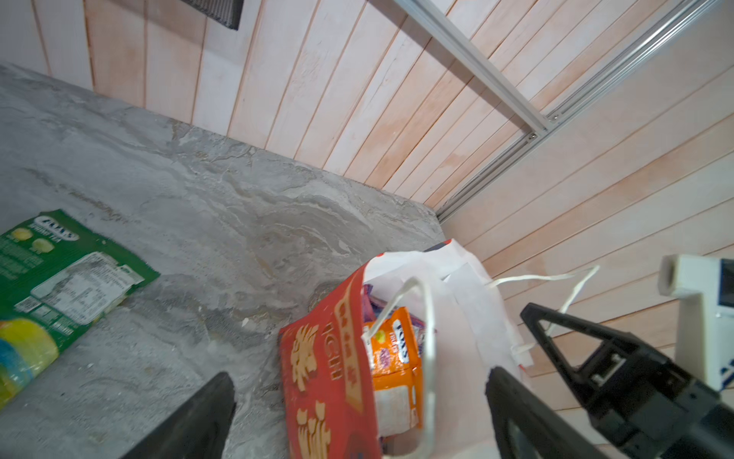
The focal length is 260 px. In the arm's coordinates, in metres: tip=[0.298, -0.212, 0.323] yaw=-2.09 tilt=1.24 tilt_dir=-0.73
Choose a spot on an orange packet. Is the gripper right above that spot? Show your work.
Orange packet: pixel (393, 356)
Going straight down, the gripper lands at: (210, 449)
Error right in the image ≈ 0.134 m
Error up in the image ≈ 0.070 m
Image right, in the arm's axes = (cos(yaw), sin(yaw)) = (cos(-2.09), sin(-2.09)) = (-0.496, -0.868)
Image up, in the arm's axes = (-sin(yaw), cos(yaw)) = (0.868, -0.496)
Move = error right × image right + error up × image up = 0.134 × (-0.496, -0.868) + 0.070 × (0.868, -0.496) = (-0.006, -0.151) m
New position = tip + move = (0.298, -0.212) + (-0.006, -0.151) = (0.292, -0.363) m
Distance to move = √((-0.006)² + (-0.151)²) = 0.151 m
Lined up (within 0.02 m)? 0.151 ≥ 0.02, so no
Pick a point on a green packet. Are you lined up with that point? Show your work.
Green packet: pixel (70, 273)
Going straight down, the gripper lands at: (210, 449)
Error right in the image ≈ -0.196 m
Error up in the image ≈ 0.139 m
Image right, in the arm's axes = (cos(yaw), sin(yaw)) = (cos(-2.09), sin(-2.09)) = (-0.496, -0.868)
Image up, in the arm's axes = (-sin(yaw), cos(yaw)) = (0.868, -0.496)
Move = error right × image right + error up × image up = -0.196 × (-0.496, -0.868) + 0.139 × (0.868, -0.496) = (0.218, 0.101) m
New position = tip + move = (0.298, -0.212) + (0.218, 0.101) = (0.516, -0.111) m
Distance to move = √(0.218² + 0.101²) = 0.240 m
Lined up (within 0.02 m)? 0.240 ≥ 0.02, so no
